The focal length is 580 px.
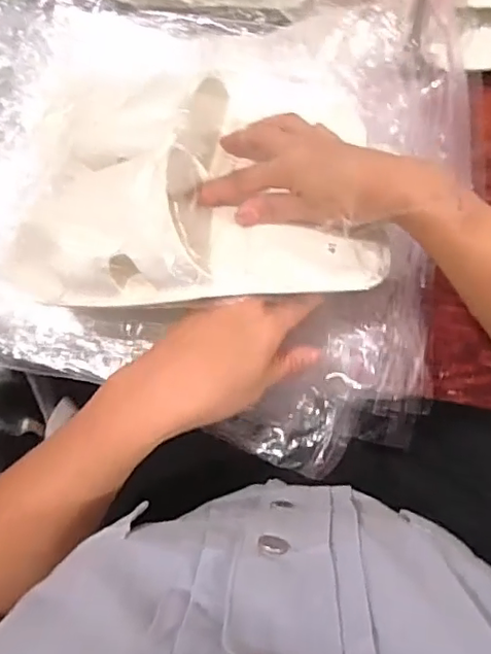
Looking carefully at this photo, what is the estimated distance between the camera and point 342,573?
0.919 ft

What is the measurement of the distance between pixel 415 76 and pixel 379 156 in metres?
0.176

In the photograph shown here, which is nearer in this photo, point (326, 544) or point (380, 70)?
point (326, 544)

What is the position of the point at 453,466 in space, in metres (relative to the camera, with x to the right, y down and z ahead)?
(0.201, 0.133, 0.555)

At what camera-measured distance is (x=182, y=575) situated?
0.290 metres

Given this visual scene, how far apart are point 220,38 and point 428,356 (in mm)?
336

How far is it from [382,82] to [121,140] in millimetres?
234

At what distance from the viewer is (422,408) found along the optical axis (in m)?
0.463

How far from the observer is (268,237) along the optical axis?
0.424 meters

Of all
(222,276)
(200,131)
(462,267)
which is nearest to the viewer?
(462,267)

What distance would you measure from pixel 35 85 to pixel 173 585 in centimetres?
43.9

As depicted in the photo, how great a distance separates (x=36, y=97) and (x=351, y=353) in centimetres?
35.9

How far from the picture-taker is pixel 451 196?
35.5 cm

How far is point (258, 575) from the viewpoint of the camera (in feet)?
0.937

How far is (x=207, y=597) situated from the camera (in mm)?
275

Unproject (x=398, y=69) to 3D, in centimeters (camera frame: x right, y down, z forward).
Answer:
(13.8, -23.2, 49.1)

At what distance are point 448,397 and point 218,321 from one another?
0.203 m

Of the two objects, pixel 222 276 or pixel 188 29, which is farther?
pixel 188 29

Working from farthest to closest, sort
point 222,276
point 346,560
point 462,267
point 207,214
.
point 207,214
point 222,276
point 462,267
point 346,560

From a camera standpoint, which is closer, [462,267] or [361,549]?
[361,549]

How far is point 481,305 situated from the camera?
369mm

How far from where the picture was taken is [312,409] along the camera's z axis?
1.448 ft

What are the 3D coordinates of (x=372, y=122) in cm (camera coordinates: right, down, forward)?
(11.1, -17.9, 48.3)
